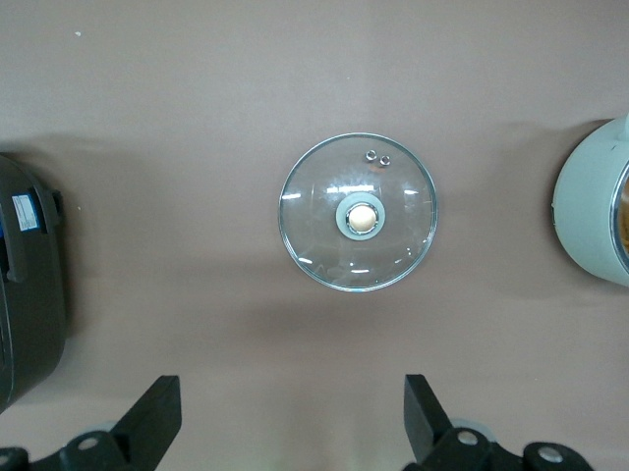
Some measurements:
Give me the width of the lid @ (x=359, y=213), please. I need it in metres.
0.236 m.

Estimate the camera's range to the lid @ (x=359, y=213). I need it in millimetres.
535 mm.

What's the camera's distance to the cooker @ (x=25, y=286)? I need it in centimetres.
47.0 cm.

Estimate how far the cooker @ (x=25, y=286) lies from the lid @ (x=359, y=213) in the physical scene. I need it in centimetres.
43.8 cm.

